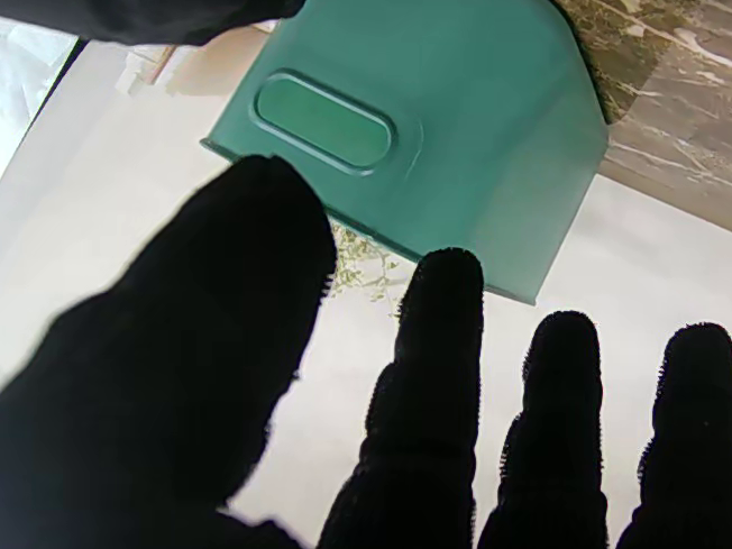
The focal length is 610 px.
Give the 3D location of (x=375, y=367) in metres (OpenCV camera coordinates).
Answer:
(0.016, 0.111, 0.746)

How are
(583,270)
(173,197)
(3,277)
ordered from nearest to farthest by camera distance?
(583,270)
(173,197)
(3,277)

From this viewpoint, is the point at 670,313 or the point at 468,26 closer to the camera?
the point at 468,26

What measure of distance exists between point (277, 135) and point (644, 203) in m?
0.43

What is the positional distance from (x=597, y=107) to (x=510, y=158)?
0.13m

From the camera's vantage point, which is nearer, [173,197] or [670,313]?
[670,313]

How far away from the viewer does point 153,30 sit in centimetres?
18.2

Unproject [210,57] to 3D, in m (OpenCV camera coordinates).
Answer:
(-0.227, -0.331, 1.011)

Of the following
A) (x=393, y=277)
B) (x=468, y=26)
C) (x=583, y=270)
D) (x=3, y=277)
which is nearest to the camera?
(x=468, y=26)

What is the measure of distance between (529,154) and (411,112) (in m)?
0.08

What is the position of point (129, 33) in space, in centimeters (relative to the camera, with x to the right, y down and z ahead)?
(-6.1, -6.4, 18.0)

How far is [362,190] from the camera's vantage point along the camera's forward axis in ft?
0.96

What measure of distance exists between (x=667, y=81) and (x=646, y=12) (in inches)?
2.60

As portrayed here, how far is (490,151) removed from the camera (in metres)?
0.30

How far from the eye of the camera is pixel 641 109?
0.36 metres

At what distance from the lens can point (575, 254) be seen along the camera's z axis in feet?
2.06

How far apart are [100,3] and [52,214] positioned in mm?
1068

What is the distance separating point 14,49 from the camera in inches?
79.63

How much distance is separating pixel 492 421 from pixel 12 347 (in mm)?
835

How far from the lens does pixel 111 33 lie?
17.9 cm

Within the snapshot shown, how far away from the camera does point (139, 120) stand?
1.07 metres

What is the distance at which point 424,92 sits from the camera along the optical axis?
0.29 m
